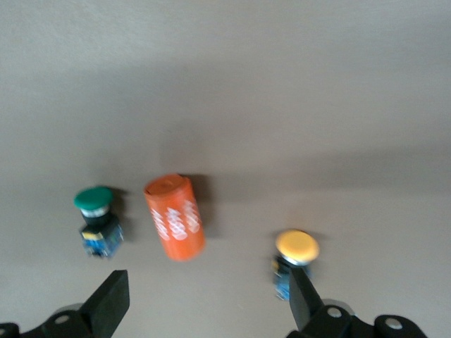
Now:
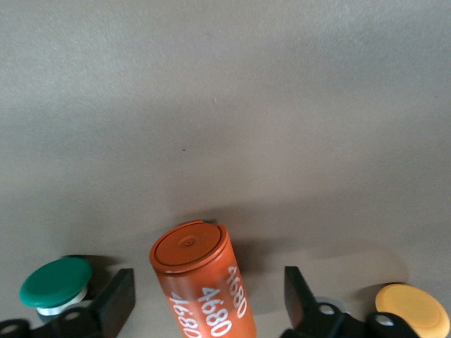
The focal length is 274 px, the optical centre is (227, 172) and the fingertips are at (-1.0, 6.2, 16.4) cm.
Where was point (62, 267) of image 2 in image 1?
[96, 191]
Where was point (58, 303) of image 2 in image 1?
[93, 208]
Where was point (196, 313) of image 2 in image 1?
[165, 222]
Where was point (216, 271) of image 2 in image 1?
[177, 201]
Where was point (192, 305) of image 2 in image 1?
[163, 218]
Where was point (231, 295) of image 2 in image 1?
[187, 217]
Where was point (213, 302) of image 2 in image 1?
[175, 219]
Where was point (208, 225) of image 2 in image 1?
[179, 176]
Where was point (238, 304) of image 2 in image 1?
[192, 224]
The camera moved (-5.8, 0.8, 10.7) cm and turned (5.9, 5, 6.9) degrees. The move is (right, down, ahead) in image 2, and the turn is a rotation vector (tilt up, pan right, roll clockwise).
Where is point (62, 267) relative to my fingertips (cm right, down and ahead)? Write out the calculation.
Match in image 1: (96, 191)
Lens distortion: small
Without the rotation = (96, 191) rotated by (-5.9, -5, -6.9) degrees = (68, 239)
Parallax in y = 239 − 267 = -28 px
Pixels from centre = 239 − 172 = 67 px
Depth = (focal length × move down − pixels from centre × move ahead) / parallax = (274 × 0.8 − 67 × 10.7) / (-28) = (219.2 − 716.9) / (-28) = -497.7 / (-28) = 17.8 cm
Right of the camera ≈ -10.9 cm
Down from the camera ≈ 6.3 cm
From the fingertips = (right, down, depth) − fingertips = (-10.9, 6.3, 17.8) − (-1.0, 6.2, 16.4) = (-9.9, 0.1, 1.4) cm
Between the fingers? no
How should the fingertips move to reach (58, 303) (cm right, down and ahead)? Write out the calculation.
Match in image 1: (93, 208)
Lens distortion: small
Without the rotation = (93, 208) rotated by (-5.9, -5, -6.9) degrees = (66, 258)
Parallax in y = 258 − 303 = -45 px
Pixels from centre = 258 − 172 = 86 px
Depth = (focal length × move down − pixels from centre × move ahead) / parallax = (274 × 0.8 − 86 × 10.7) / (-45) = (219.2 − 920.2) / (-45) = -701 / (-45) = 15.6 cm
Right of the camera ≈ -9.7 cm
Down from the camera ≈ 7.6 cm
From the fingertips = (right, down, depth) − fingertips = (-9.7, 7.6, 15.6) − (-1.0, 6.2, 16.4) = (-8.7, 1.4, -0.8) cm
Between the fingers? no
